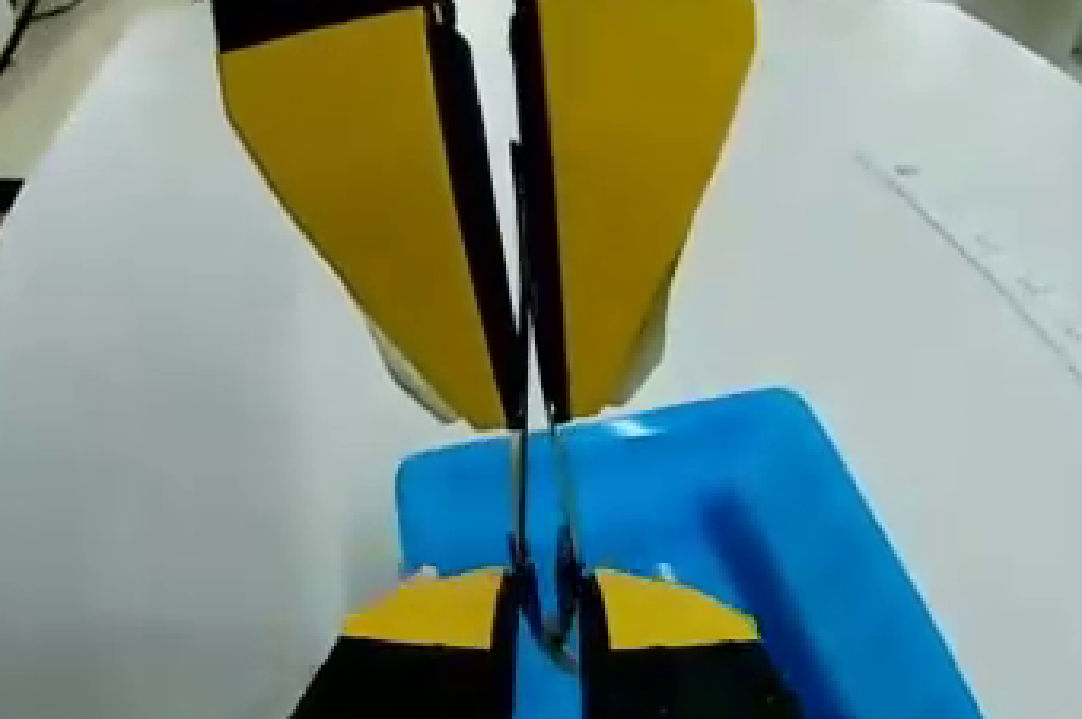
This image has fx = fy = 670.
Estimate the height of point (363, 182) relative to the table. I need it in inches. 6.5 in.
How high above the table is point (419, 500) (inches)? 2.0 in.
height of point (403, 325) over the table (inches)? 5.9 in.
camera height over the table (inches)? 7.8 in.
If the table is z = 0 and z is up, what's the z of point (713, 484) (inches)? 0.6 in.
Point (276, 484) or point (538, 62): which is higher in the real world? Point (538, 62).
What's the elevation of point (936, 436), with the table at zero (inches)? 0.0 in.
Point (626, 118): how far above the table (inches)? 6.8 in.
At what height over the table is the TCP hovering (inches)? 2.8 in.
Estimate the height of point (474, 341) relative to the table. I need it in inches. 5.8 in.
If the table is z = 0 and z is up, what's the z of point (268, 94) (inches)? 6.8 in.
